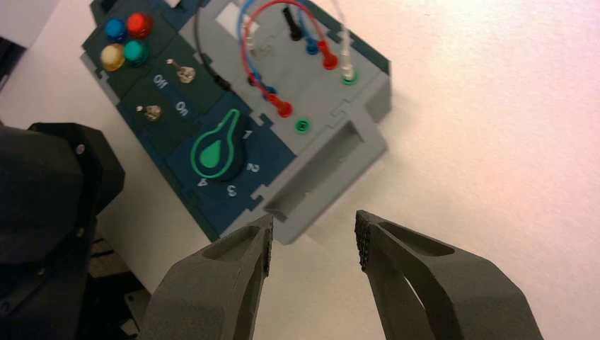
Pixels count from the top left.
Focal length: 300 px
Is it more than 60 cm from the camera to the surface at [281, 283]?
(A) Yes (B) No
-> (B)
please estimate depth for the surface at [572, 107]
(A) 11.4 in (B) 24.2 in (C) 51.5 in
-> (A)
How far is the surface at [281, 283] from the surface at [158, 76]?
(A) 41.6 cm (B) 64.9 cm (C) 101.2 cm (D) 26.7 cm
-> (D)
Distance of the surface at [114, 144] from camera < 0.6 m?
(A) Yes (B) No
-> (A)
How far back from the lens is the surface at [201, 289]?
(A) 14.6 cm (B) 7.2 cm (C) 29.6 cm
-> (B)
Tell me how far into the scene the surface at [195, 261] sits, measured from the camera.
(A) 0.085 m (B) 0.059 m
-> (A)
